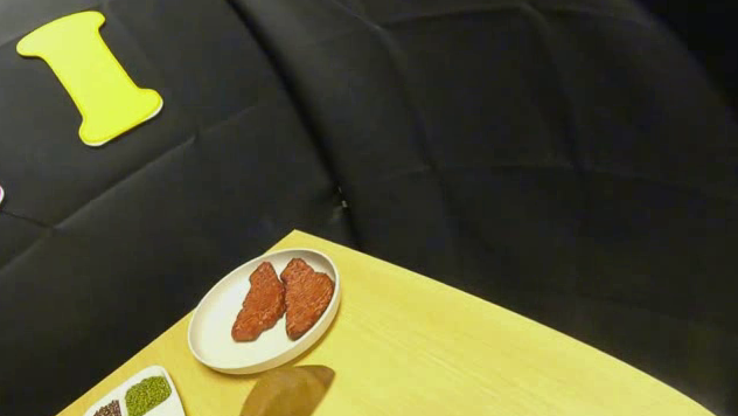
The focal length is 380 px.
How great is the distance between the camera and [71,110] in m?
0.458

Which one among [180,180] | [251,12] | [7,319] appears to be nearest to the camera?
[7,319]

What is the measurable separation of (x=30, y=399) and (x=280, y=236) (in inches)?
24.08

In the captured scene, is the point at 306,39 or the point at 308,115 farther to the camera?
the point at 308,115

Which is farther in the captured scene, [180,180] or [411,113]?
[411,113]

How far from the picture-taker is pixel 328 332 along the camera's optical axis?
1.207 ft

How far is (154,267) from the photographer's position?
0.549 meters

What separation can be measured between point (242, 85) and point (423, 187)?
443 millimetres

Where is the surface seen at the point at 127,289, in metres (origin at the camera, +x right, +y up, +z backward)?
(-0.395, -0.144, -0.509)

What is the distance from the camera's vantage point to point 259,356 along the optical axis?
34.8 cm

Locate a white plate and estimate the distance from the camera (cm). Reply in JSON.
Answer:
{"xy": [222, 337], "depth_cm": 39.5}

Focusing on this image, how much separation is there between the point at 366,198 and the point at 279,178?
0.223 m

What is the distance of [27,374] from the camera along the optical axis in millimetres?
353

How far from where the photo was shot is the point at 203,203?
0.627 metres

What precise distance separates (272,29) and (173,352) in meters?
0.750

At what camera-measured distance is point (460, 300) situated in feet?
1.173

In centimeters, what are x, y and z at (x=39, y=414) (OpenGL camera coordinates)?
(-54.1, -38.8, -35.1)

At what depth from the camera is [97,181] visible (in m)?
0.487
